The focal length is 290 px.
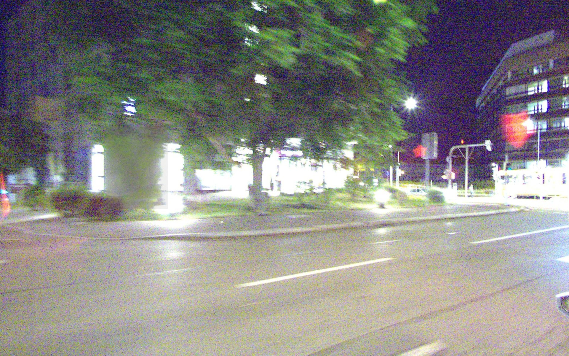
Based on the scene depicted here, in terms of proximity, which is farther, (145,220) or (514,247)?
(145,220)

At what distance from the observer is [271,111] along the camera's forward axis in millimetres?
10478

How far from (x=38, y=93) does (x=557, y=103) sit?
81261 mm

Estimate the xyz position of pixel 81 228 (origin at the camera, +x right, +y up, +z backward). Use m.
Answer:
(-5.76, -1.31, -8.17)

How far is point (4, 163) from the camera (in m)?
24.6

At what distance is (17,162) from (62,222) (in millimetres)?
17743

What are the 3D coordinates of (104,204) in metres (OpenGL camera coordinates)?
(-6.61, -0.85, -10.58)

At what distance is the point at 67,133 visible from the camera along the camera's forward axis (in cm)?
2527

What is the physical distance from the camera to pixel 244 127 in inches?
393

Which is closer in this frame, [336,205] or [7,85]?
[336,205]

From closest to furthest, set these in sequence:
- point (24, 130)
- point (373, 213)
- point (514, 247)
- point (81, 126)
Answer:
point (514, 247)
point (373, 213)
point (24, 130)
point (81, 126)

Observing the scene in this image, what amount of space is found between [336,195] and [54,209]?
14.7m

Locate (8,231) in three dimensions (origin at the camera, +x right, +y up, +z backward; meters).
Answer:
(-7.71, -1.35, -8.08)

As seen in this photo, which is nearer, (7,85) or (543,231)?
(543,231)

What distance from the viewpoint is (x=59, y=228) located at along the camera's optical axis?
27.2ft

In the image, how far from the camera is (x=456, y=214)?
1191 cm

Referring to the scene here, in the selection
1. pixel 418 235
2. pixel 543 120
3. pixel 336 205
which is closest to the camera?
pixel 418 235

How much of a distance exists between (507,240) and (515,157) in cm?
7014

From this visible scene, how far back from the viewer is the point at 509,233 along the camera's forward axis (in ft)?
25.7

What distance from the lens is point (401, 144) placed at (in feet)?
65.8

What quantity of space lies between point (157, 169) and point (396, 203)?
16.3 metres

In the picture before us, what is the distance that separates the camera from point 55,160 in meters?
27.9

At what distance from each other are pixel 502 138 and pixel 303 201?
6915cm
